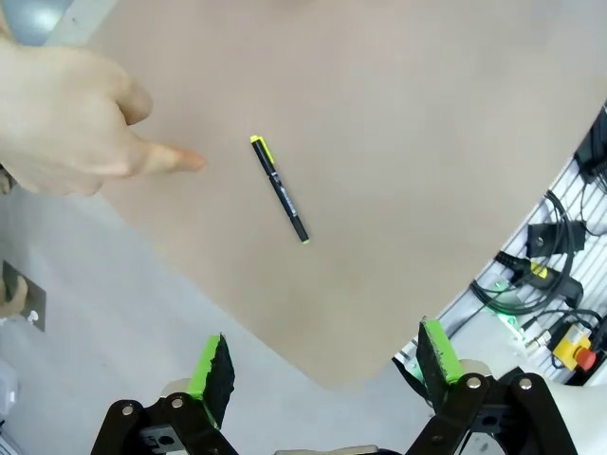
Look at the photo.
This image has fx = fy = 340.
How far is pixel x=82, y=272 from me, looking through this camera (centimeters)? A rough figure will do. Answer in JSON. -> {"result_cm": 141}
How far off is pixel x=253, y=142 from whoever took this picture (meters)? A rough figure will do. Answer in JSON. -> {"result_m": 0.37}
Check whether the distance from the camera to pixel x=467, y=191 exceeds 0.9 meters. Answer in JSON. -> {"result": false}
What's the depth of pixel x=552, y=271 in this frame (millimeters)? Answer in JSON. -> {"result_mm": 528}
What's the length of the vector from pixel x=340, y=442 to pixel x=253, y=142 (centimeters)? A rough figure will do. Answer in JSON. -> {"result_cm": 172}
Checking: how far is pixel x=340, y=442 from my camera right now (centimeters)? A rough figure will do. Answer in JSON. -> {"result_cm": 160}
